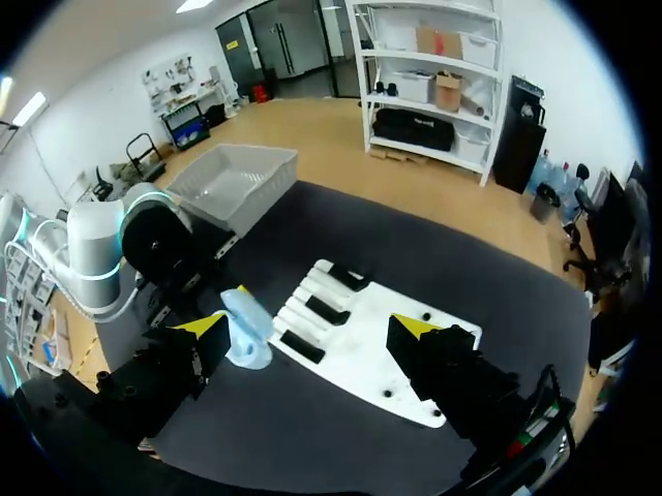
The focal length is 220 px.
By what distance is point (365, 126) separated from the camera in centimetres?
175.7

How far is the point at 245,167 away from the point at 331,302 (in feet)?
1.577

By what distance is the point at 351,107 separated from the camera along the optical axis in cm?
277.6

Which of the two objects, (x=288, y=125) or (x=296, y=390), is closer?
(x=296, y=390)

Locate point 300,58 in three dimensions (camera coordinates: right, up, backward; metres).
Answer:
(-0.287, 3.202, -2.824)

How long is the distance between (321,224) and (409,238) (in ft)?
0.559

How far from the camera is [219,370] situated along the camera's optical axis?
0.905ft

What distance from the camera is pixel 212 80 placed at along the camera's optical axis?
3.203 meters

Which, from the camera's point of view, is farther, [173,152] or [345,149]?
[173,152]

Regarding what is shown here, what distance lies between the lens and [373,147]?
190.8cm

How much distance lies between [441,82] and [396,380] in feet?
5.415

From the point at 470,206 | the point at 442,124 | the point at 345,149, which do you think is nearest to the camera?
the point at 470,206

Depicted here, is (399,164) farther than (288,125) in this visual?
No

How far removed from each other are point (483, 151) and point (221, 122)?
4195mm

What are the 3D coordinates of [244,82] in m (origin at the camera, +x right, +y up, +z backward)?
(-1.540, 3.403, -3.575)

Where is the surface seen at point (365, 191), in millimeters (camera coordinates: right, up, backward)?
(365, 374, -1593)

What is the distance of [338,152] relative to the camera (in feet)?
6.535

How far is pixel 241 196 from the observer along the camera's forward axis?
0.538 meters

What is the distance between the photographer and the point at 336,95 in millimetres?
3185

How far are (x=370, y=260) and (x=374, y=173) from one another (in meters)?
1.527

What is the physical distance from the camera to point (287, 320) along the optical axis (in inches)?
12.31

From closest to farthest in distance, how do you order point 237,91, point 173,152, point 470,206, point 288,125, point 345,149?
point 470,206 < point 345,149 < point 288,125 < point 173,152 < point 237,91

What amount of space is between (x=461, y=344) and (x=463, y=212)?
63.78 inches
